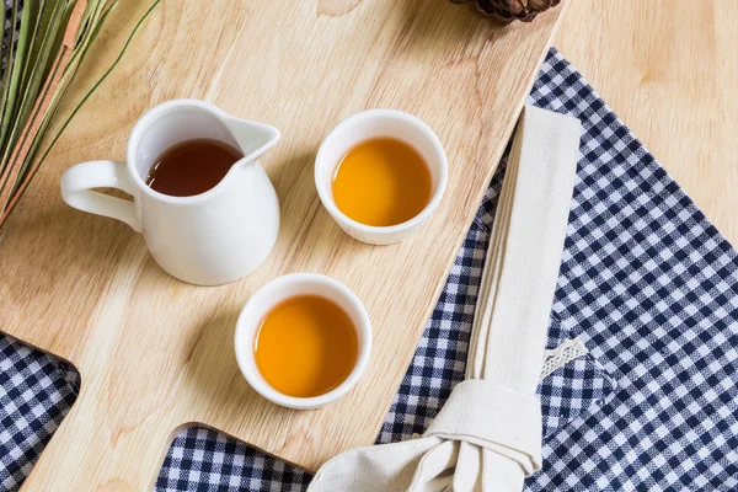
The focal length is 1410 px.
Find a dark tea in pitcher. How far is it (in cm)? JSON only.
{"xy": [192, 167], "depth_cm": 67.0}
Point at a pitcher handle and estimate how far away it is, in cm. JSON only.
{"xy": [97, 199], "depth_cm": 65.7}
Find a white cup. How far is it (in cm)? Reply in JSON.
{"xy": [281, 295], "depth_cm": 68.5}
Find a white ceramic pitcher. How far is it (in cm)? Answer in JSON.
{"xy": [199, 218], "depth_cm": 63.1}
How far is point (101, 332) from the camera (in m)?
0.688
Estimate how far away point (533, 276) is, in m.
0.715
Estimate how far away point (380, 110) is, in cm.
69.1
